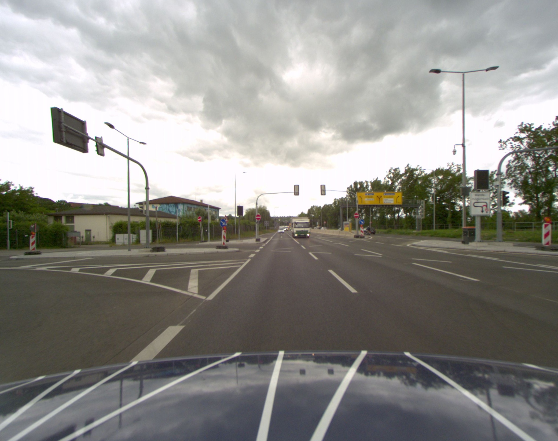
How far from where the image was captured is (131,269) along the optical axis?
10742 millimetres

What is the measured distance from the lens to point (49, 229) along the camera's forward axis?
3212 cm

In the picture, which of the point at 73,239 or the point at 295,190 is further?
the point at 73,239

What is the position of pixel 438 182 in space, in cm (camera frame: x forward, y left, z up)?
(4705, -3096, 737)

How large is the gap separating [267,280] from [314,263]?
3.81m

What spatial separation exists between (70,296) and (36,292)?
1.46m

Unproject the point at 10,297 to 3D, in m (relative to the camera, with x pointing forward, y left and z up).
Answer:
(6.62, 7.25, -2.07)

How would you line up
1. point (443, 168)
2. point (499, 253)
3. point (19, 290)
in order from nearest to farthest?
point (19, 290)
point (499, 253)
point (443, 168)

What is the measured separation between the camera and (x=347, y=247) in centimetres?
1764

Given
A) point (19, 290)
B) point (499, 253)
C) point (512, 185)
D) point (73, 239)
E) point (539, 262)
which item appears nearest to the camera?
point (19, 290)

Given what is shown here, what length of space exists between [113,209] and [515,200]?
69484 mm

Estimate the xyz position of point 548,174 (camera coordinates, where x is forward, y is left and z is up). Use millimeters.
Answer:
(32588, -36277, 6163)

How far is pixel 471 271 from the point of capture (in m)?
8.09

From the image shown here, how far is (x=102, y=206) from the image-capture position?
159 feet

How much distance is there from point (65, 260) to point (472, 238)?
24813mm

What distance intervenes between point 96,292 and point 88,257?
10.8m

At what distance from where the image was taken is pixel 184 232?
33396 millimetres

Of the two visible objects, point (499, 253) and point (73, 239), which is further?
point (73, 239)

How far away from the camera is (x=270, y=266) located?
10.4 m

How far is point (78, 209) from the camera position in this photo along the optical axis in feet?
157

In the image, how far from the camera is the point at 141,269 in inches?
418

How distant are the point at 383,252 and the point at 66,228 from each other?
40.5 m

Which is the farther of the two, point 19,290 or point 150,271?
point 150,271
